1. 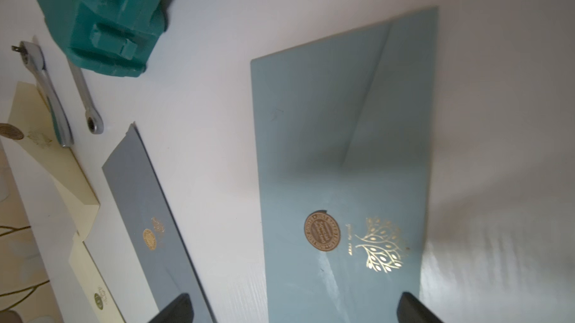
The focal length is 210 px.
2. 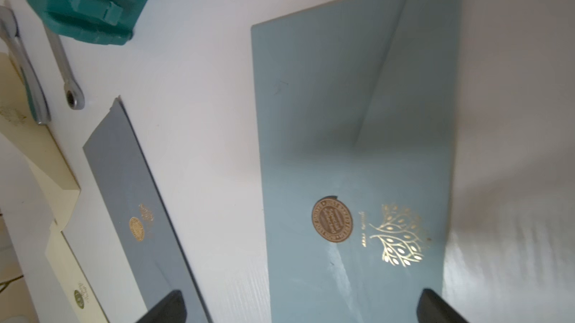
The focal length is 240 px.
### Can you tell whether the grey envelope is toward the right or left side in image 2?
Left.

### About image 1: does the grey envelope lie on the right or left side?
Left.

